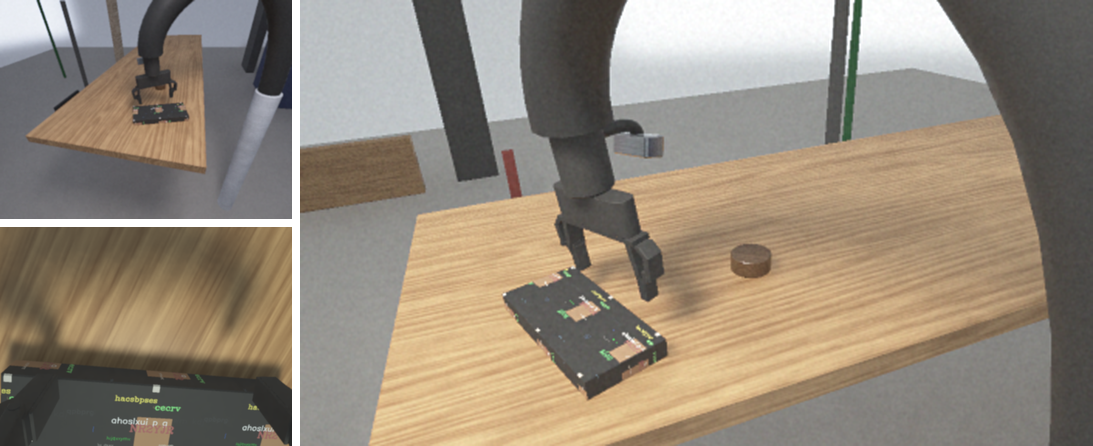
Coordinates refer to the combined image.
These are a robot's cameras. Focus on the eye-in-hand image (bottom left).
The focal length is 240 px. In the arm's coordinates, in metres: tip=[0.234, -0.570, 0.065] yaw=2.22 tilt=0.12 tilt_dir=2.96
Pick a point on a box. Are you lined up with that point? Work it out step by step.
Box: at (145, 410)
Where the gripper would land: (148, 361)
Offset right in the image ~ -0.005 m
Offset up in the image ~ -0.023 m
Image right, in the arm's axes = (cos(yaw), sin(yaw)) = (cos(2.22), sin(2.22)) = (-0.605, 0.797)
Image up, in the arm's axes = (-sin(yaw), cos(yaw)) = (-0.797, -0.605)
Move = offset right * image right + offset up * image up = -0.005 * (-0.605, 0.797) + (-0.023) * (-0.797, -0.605) = (0.021, 0.010) m
New position = tip + move = (0.234, -0.570) + (0.021, 0.010) = (0.255, -0.560) m
Distance to move = sqrt(0.021**2 + 0.010**2) = 0.023 m
Lined up (within 0.02 m)? 0.023 >= 0.02, so no
